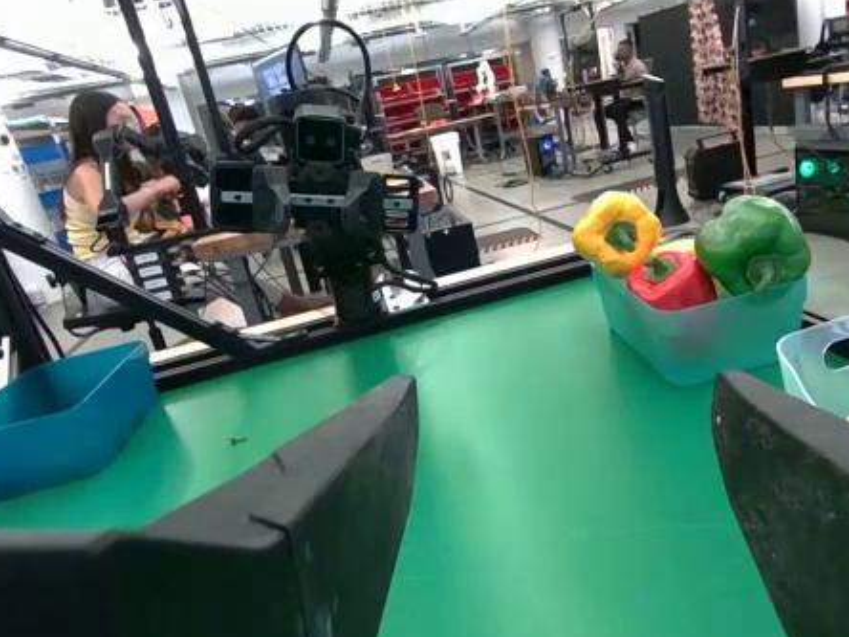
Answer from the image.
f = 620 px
If the robot was trying to centre the small green pepper at (754, 253), did its aim overshoot to the right?
no
If the camera turned away from the blue basket at (48, 429) by mistake, from which edge of the view would the blue basket at (48, 429) leave, right or left?
left
